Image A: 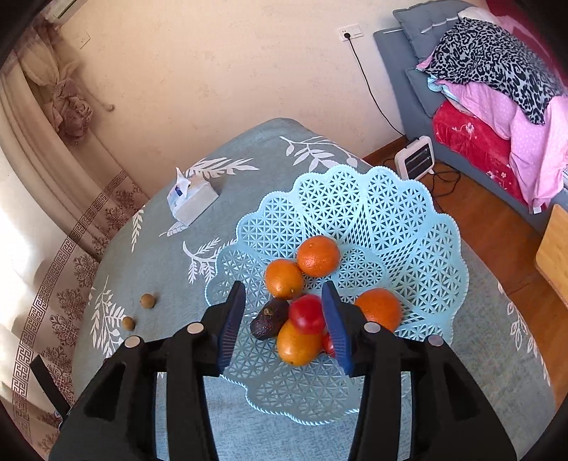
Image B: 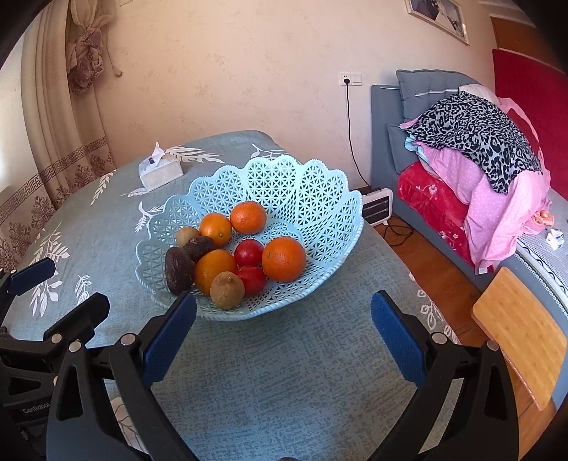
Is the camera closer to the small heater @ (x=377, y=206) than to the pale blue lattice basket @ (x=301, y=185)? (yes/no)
No.
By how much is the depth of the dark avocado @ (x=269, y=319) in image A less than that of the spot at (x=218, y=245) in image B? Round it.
6 cm.
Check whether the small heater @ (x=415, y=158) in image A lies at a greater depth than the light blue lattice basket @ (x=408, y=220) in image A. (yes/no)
Yes.
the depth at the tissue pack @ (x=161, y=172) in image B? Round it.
Approx. 40 cm.
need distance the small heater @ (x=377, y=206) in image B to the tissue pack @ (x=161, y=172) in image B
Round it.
Approx. 122 cm.
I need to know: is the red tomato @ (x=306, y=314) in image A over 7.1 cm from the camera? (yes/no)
Yes.
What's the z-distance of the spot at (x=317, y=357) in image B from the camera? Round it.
Approx. 13 cm.
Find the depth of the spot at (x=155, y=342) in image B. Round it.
Approx. 6 cm.
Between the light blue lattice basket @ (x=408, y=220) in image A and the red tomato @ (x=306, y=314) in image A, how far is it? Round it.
Approx. 11 cm.
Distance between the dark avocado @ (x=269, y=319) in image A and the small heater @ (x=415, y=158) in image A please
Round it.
Approx. 126 cm.
